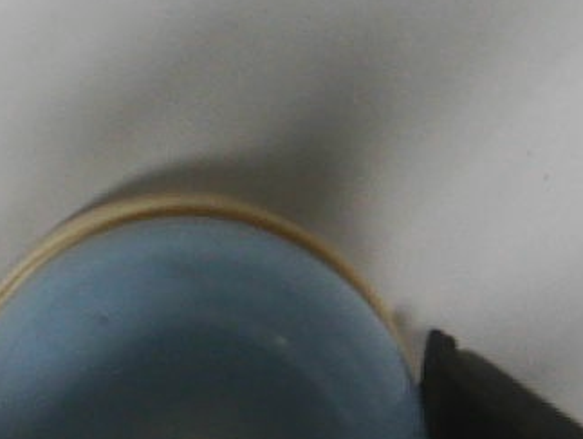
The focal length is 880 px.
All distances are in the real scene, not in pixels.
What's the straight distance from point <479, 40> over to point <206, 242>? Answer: The segment joining point <479, 40> and point <206, 242> has a length of 2.7 inches.
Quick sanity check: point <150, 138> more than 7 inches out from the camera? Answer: No.
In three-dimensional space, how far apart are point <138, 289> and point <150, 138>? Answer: The Euclidean distance from point <138, 289> to point <150, 138> measures 1.9 inches.
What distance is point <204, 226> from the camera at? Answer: Relative to the camera, point <204, 226> sits at a depth of 3.9 inches.
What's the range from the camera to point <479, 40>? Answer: The camera sees point <479, 40> at a depth of 5.7 inches.
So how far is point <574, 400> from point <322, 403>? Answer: A string stretched from point <574, 400> to point <322, 403> would measure 2.6 inches.
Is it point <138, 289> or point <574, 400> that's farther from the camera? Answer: Between point <138, 289> and point <574, 400>, the greater distance from the camera belongs to point <574, 400>.
